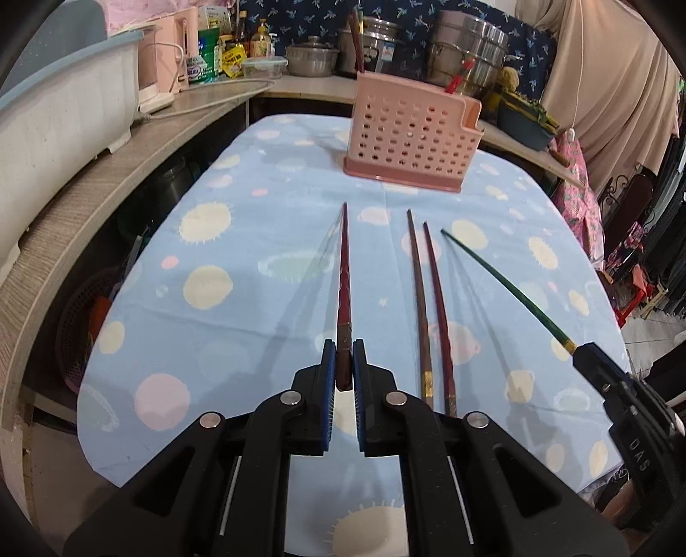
the point at (373,309) distance from viewpoint (mm) ... 221
the point at (412,409) observed depth (mm) ... 68
true distance the point at (412,409) to the point at (373,309) (mm) ... 154
farther object (the point at (170,113) | the point at (393,445)) ... point at (170,113)
more distant of the point at (342,463) / the point at (386,222) ... point at (386,222)
the point at (500,369) depth from viewpoint (mm) ... 197
